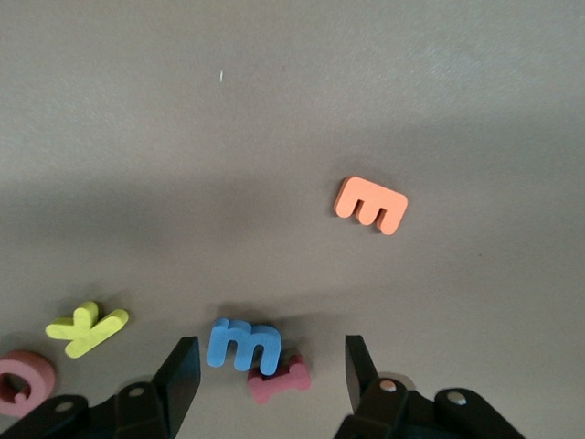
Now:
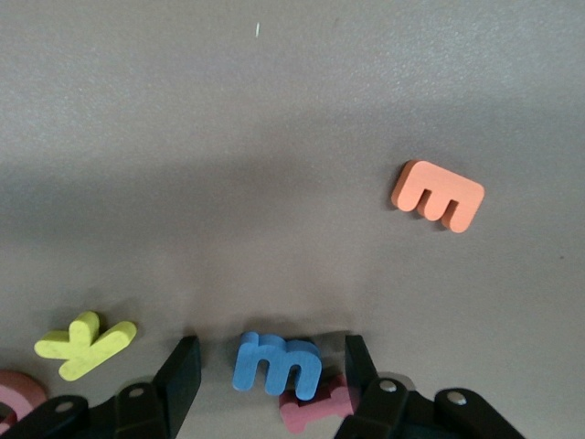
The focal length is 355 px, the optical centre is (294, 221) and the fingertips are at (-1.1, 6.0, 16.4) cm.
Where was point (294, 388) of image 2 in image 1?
[259, 364]
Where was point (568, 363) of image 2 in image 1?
[492, 344]
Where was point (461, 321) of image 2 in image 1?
[398, 309]
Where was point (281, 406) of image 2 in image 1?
[248, 380]
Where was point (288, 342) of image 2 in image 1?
[253, 326]
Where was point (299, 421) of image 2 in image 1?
[264, 393]
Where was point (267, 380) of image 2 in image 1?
[236, 357]
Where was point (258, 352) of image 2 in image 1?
[228, 333]
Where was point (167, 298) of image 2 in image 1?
[153, 290]
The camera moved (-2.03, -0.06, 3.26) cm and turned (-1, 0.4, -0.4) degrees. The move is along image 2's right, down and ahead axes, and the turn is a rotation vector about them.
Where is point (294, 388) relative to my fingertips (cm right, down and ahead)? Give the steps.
In image 1: (259, 364)
Lens distortion: small
Corrected for the turn = (259, 364) rotated by (1, -0.4, 0.4) degrees = (256, 357)
Parallax in x = 256 − 294 = -38 px
Pixels from centre = 256 − 294 = -38 px
Depth = (focal length × move right − pixels from centre × move ahead) ÷ parallax = (355 × (-2.03) − (-38) × 3.26) ÷ (-38) = (-720.65 − (-123.88)) ÷ (-38) = -596.77 ÷ (-38) = 15.7 cm
Right of the camera = (x − centre x) × depth ÷ focal length = (294 − 294) × 15.7 ÷ 355 = 0.0 cm
Down from the camera = (y − centre y) × depth ÷ focal length = (388 − 221) × 15.7 ÷ 355 = 7.4 cm
Offset = (right, down, depth) − fingertips = (0.0, 7.4, 15.7) − (-1.1, 6.0, 16.4) = (1.1, 1.4, -0.7) cm
Between the fingers? maybe
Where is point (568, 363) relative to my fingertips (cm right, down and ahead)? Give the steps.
In image 1: (492, 344)
Lens distortion: small
Corrected for the turn = (492, 344) rotated by (1, -0.4, 0.4) degrees = (487, 338)
Parallax in x = 487 − 568 = -81 px
Pixels from centre = 487 − 294 = 193 px
Depth = (focal length × move right − pixels from centre × move ahead) ÷ parallax = (355 × (-2.03) − 193 × 3.26) ÷ (-81) = (-720.65 − 629.18) ÷ (-81) = -1349.83 ÷ (-81) = 16.7 cm
Right of the camera ≈ 13.0 cm
Down from the camera ≈ 6.8 cm
Offset = (right, down, depth) − fingertips = (13.0, 6.8, 16.7) − (-1.1, 6.0, 16.4) = (14.1, 0.8, 0.3) cm
Between the fingers? no
